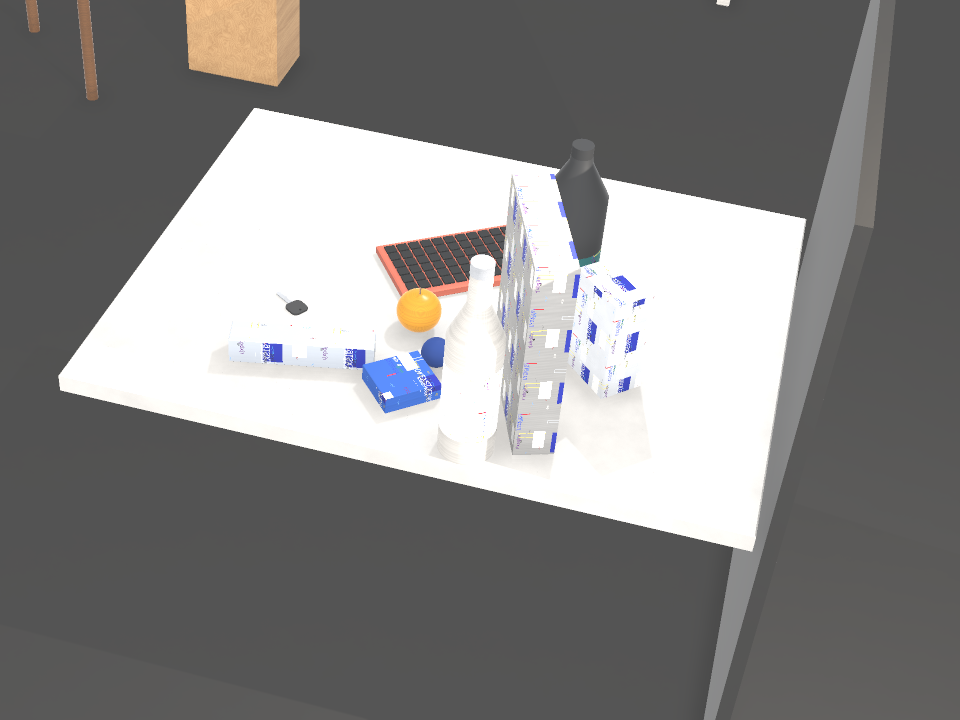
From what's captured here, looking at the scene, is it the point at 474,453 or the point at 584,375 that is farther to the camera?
the point at 584,375

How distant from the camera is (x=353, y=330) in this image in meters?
2.14

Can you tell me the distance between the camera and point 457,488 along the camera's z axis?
285.7 cm

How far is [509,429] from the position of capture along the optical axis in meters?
2.05

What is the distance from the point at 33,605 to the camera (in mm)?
2572

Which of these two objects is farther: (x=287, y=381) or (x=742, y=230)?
(x=742, y=230)

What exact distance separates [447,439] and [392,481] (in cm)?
88.1

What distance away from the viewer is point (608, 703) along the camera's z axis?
2.51m

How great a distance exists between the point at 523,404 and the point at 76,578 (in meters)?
1.03

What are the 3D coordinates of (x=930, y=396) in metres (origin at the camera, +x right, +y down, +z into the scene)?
(0.922, 0.075, 3.165)

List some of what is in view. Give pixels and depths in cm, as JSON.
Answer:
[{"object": "bottle", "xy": [472, 373], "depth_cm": 190.9}]

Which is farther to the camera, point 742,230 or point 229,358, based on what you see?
point 742,230

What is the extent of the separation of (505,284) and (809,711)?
3.156ft

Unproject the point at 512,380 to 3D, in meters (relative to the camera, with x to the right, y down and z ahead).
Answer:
(0.042, 0.027, 2.017)

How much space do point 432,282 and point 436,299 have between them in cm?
9.1

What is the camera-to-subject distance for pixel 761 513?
7.074ft

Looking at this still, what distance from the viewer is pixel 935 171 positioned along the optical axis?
3.83 m

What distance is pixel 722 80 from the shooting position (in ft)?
13.47
